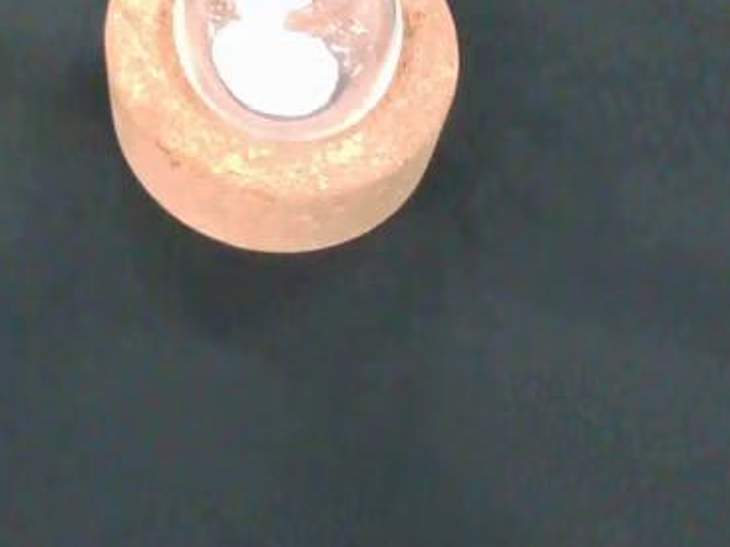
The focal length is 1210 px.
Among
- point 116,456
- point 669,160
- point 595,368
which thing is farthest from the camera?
point 669,160

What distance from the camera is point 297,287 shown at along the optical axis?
281 mm

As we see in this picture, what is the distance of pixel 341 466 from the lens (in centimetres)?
26.6

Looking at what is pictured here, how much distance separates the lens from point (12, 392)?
261 mm

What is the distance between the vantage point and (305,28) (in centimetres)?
25.9

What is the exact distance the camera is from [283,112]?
26.5 centimetres

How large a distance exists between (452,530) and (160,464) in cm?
6.5

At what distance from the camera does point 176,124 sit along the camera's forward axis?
10.30 inches

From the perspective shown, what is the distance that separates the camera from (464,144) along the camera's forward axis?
0.993 feet

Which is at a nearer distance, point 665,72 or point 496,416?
point 496,416

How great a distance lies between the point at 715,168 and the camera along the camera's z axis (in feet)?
1.020

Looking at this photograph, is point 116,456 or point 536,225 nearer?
point 116,456

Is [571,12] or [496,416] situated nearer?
[496,416]

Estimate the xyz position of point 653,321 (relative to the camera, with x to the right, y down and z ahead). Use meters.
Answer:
(0.069, 0.012, 0.291)

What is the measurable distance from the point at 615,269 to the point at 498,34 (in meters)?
0.070

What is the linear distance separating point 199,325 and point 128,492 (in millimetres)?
41

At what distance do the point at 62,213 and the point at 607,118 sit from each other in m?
0.137

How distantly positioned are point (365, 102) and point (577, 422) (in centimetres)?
8.8

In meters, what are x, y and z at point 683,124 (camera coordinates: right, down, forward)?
(0.082, -0.038, 0.315)

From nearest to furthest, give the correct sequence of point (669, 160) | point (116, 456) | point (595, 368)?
point (116, 456), point (595, 368), point (669, 160)

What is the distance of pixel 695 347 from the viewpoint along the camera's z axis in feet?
0.951

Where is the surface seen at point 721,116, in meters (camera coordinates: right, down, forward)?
(0.092, -0.041, 0.317)

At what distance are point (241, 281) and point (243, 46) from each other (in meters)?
0.053
